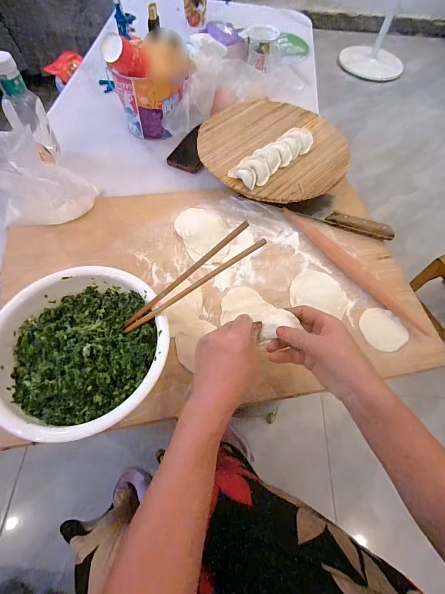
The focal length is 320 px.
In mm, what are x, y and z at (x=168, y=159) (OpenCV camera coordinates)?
(-126, -324, 722)

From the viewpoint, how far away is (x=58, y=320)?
1.369ft

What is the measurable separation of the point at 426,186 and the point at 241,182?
1227 mm

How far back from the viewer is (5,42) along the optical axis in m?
1.368

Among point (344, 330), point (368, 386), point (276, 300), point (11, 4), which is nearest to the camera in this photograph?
point (368, 386)

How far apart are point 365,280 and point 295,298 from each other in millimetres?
127

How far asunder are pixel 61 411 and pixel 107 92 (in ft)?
2.835

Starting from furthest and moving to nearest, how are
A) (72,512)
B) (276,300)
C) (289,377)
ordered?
(72,512) → (276,300) → (289,377)

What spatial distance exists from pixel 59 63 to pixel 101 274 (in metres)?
1.306

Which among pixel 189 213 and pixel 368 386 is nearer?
pixel 368 386

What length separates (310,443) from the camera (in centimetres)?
90.5

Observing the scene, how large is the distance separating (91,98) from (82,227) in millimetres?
510

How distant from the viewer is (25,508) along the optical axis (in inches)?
31.37

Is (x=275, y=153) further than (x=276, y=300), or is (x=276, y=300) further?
(x=275, y=153)

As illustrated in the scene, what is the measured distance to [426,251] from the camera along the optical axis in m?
1.286

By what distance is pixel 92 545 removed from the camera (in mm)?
354

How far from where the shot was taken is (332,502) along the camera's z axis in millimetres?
846

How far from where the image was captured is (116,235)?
57.8 centimetres

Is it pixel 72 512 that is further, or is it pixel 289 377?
pixel 72 512

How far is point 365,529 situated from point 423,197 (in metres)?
1.275

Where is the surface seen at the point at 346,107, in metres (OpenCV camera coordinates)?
(0.688, -1.053, 1.705)

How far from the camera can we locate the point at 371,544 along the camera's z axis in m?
0.796

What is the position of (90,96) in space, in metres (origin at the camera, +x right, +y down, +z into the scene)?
(-0.370, -0.562, 0.851)
